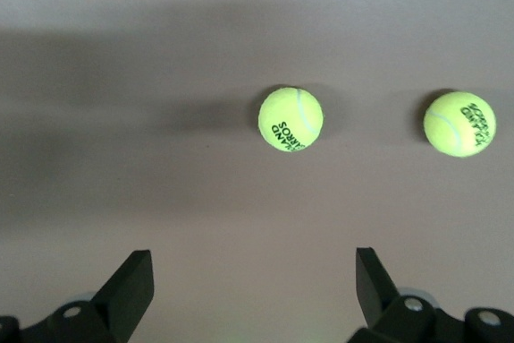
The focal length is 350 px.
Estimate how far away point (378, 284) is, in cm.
11.8
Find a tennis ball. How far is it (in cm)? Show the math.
Location: (290, 119)
Edges: (267, 142), (313, 96)
Span in pixels = √((313 − 267)² + (142 − 96)²) = 65 px
Physical span ≈ 6.6 cm
Distance from the camera = focal length × physical span / span in pixels = 350 × 6.6 / 65 = 35.5 cm
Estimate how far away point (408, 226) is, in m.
0.460
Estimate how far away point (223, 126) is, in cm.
41.3
